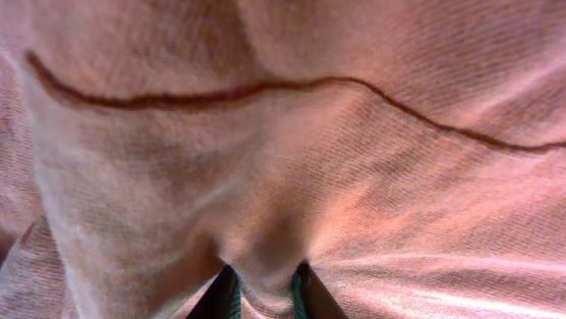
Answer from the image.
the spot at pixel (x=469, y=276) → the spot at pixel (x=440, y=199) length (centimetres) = 3.1
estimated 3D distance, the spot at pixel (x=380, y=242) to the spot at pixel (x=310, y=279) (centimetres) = 2.2
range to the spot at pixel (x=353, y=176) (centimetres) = 8.3
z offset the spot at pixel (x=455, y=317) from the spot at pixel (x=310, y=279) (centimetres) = 2.6
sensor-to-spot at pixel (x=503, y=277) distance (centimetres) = 9.7
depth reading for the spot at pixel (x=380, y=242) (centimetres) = 8.9
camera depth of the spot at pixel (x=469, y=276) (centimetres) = 9.7
